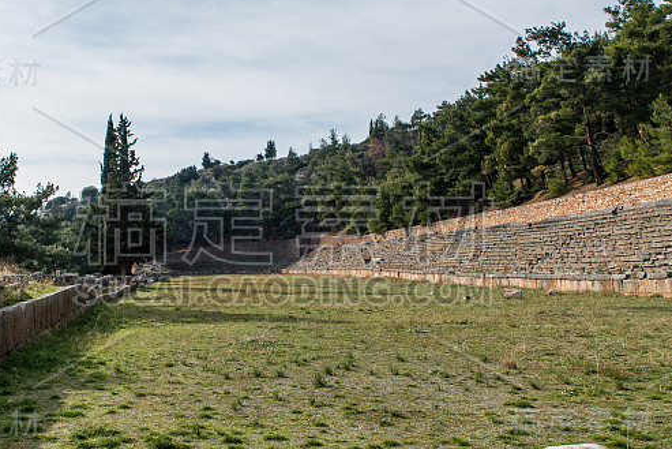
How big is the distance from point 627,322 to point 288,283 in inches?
1019

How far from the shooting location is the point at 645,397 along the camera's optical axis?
6.80m

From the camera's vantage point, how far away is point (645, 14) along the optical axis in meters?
32.7

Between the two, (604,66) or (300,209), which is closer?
(604,66)

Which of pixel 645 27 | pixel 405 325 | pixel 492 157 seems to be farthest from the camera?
pixel 492 157

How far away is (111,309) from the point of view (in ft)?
65.8

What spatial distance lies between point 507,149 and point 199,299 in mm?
22148

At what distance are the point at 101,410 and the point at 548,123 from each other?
103 ft

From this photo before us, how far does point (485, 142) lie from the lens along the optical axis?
43.1 meters

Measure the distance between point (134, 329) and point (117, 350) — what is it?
330 centimetres

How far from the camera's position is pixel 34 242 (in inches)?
1127

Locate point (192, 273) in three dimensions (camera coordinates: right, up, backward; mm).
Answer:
(-14999, -5155, -64237)

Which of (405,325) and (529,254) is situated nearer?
(405,325)

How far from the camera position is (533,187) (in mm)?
41715

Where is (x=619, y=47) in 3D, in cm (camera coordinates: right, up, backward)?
(1269, 796, -2996)

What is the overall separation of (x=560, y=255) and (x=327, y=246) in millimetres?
36466

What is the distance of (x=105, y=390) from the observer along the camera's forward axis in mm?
7630

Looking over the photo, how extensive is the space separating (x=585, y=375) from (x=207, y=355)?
568cm

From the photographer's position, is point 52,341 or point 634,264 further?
point 634,264

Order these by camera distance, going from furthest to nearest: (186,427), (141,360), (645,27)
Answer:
(645,27) → (141,360) → (186,427)

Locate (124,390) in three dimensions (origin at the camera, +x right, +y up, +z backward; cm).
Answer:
(-266, -210, -761)

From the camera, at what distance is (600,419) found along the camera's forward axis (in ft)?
19.5

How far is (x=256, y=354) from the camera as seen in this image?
10367mm
